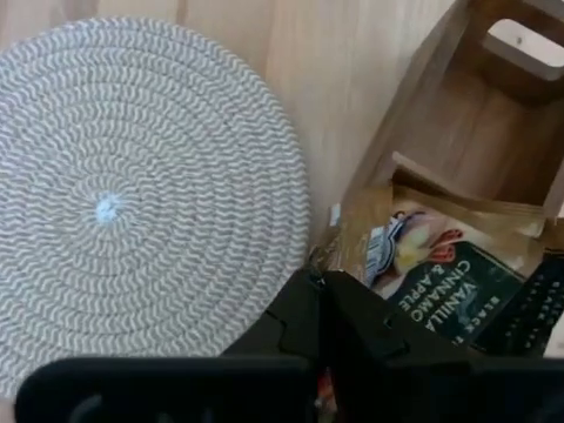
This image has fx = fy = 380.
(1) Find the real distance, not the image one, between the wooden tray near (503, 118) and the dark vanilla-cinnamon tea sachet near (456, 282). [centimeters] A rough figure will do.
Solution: 13
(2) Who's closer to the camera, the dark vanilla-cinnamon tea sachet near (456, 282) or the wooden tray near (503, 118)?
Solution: dark vanilla-cinnamon tea sachet
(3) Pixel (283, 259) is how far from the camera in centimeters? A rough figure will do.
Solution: 18
